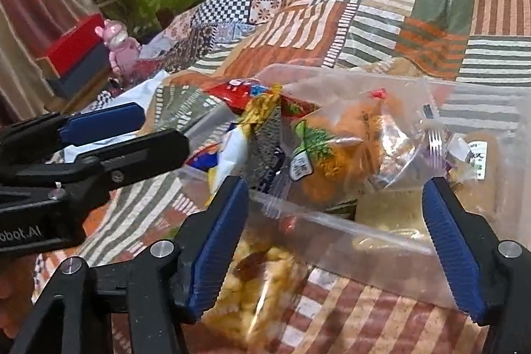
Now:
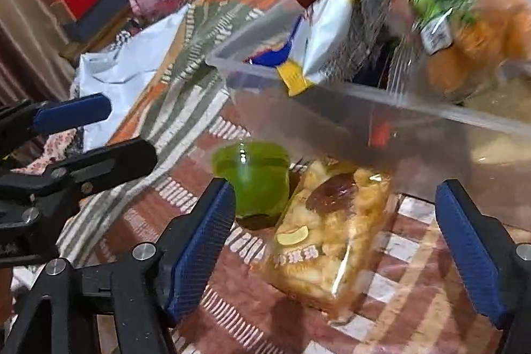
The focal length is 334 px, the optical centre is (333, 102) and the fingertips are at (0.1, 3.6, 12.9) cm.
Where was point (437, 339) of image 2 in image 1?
out of view
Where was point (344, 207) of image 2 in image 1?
[259, 276]
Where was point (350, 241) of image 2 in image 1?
[261, 301]
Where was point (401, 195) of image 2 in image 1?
[311, 266]
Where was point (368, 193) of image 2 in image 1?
[276, 267]
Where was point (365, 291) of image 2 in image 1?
[278, 338]
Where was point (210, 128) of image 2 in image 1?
[173, 203]
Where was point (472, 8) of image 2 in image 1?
[328, 144]
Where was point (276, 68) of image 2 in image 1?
[207, 172]
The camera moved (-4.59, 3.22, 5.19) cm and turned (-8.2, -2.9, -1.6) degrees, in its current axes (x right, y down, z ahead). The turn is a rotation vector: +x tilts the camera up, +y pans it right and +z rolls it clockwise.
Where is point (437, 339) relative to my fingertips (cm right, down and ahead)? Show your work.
Same point in image 1: out of view, so can't triangulate
Depth by eye ~ 12.1 cm
Right of the camera ~ 4.8 cm
Down from the camera ~ 11.1 cm
From the fingertips = (right, down, depth) - fingertips = (4.8, 11.1, 12.1) - (0.1, 3.6, 12.9) = (4.7, 7.5, -0.8) cm
Would closing now pinch that exact spot? no
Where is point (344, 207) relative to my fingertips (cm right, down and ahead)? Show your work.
Same point in image 1: (259, 276)
Lens distortion: too large to triangulate
Depth by eye ~ 15.4 cm
Right of the camera ~ 0.5 cm
Down from the camera ~ 5.0 cm
From the fingertips = (right, down, depth) - fingertips = (0.5, 5.0, 15.4) - (0.1, 3.6, 12.9) = (0.4, 1.4, 2.5) cm
Would closing now pinch that exact spot? no
